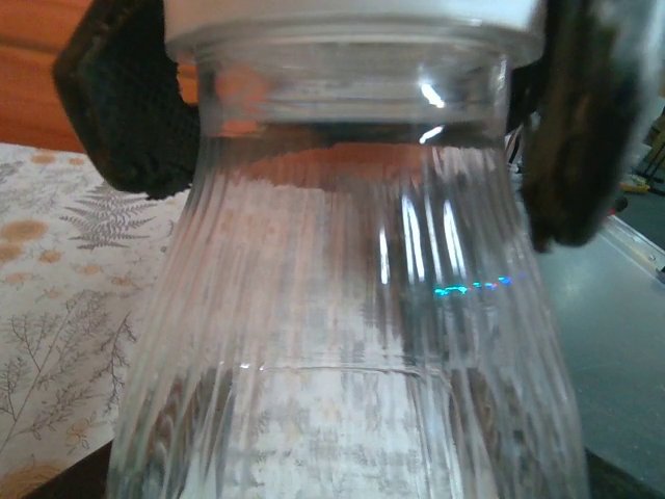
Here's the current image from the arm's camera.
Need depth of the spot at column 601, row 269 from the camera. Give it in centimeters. about 62.7 centimeters
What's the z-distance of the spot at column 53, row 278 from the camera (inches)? about 14.6 inches
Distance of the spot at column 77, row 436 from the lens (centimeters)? about 26.3 centimeters
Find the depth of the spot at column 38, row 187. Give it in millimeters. about 486 millimeters
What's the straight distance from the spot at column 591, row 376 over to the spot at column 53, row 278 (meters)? about 0.538 meters
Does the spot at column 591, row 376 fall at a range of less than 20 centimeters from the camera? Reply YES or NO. NO
